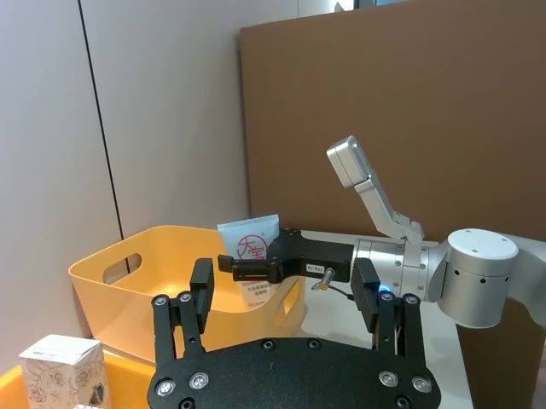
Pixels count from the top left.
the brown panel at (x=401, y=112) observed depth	71cm
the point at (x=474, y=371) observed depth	76cm
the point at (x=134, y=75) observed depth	54cm
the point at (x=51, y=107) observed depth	42cm
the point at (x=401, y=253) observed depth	34cm
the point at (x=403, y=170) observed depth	74cm
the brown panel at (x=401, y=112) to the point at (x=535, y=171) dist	28cm
